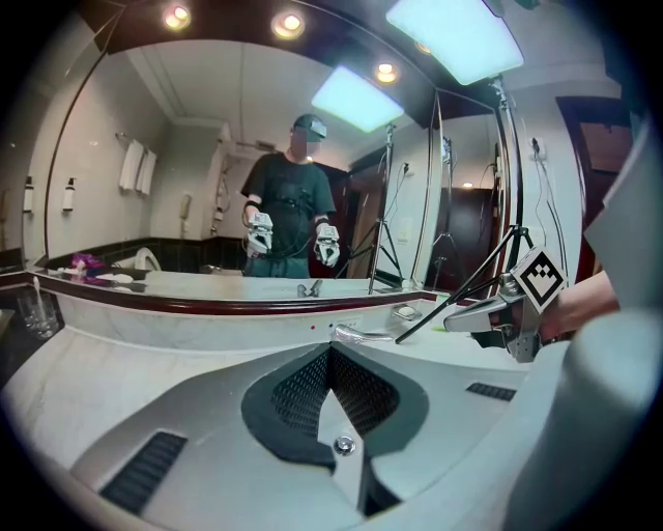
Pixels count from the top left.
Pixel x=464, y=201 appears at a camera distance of sixty-eight centimetres.
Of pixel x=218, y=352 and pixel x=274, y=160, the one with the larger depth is pixel x=274, y=160.
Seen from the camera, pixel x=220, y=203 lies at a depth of one hundred seventy-two centimetres.
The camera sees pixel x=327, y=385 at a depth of ten centimetres.
